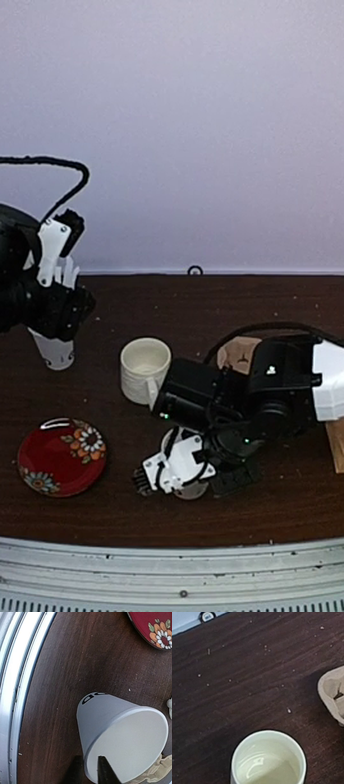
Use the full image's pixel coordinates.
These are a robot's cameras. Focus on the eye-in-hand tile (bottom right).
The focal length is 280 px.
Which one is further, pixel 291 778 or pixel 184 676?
pixel 184 676

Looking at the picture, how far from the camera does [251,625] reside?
23.21 inches

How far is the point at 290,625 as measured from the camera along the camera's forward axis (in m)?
0.589

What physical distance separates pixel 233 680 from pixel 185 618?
8.53 inches

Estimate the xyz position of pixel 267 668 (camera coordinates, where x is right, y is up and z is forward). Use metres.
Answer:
(0.017, 0.054, 0.519)

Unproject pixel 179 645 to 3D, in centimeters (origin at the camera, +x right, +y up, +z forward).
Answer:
(-16.2, 11.1, 56.0)

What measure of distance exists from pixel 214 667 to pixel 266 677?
0.333ft

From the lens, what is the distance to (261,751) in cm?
36.7

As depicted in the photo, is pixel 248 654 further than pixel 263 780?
Yes

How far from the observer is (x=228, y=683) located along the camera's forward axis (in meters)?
0.500

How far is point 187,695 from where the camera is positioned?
1.598 feet

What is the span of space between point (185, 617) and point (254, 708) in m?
0.288

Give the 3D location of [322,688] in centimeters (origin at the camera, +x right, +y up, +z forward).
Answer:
(10.2, 1.6, 43.8)

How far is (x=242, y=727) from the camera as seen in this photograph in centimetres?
45.0

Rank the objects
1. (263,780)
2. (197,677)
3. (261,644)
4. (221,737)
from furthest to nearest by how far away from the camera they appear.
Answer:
(261,644), (197,677), (221,737), (263,780)

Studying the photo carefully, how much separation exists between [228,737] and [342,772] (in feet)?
0.615

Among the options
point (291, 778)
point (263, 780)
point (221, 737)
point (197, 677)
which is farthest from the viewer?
point (197, 677)

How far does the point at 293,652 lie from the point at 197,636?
0.669 ft

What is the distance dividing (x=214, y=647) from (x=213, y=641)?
18mm

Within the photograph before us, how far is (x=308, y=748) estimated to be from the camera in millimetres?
427

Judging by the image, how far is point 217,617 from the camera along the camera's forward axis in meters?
0.606

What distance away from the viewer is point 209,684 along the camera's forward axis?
50.0cm

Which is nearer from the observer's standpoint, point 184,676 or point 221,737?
point 221,737
